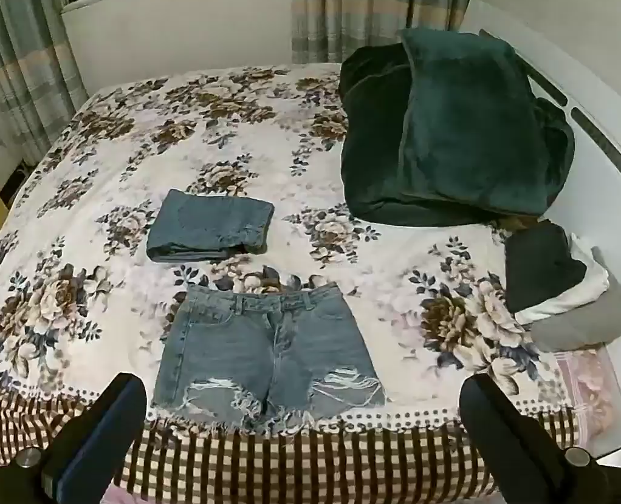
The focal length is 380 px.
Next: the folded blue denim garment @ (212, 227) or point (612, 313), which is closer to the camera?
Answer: point (612, 313)
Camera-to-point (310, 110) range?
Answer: 56.0 inches
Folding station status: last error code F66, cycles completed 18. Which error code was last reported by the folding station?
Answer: F66
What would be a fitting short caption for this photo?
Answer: Clothes and bedding on a bed
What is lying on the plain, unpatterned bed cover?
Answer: The bed cover isn't plain; it has a floral print, and clothes and bedding are lying on it.
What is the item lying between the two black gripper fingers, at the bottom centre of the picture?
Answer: Ripped denim shorts
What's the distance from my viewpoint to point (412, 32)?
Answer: 44.2 inches
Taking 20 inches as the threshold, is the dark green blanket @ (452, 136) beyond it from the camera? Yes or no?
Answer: yes
